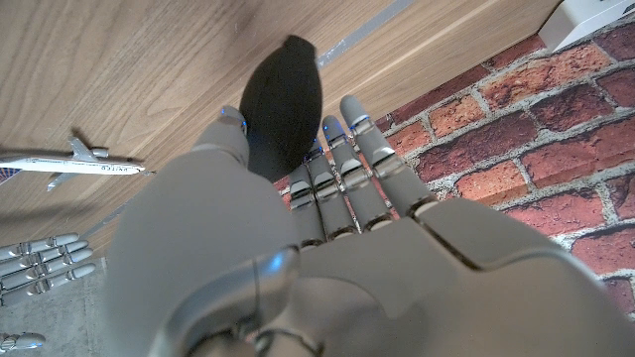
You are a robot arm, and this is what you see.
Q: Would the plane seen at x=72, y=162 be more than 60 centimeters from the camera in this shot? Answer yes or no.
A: no
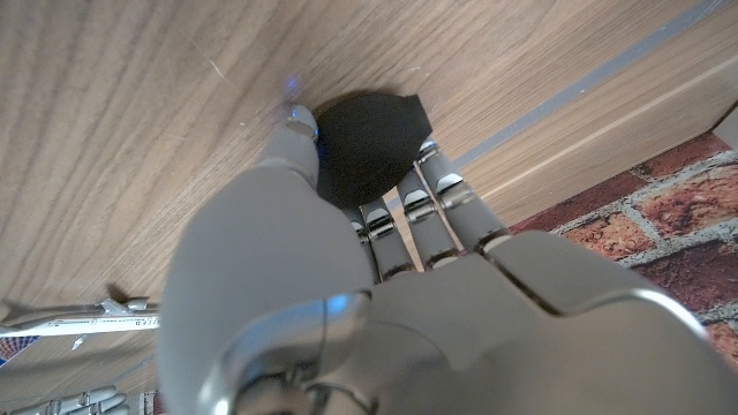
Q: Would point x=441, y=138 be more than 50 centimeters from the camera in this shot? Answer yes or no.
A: no
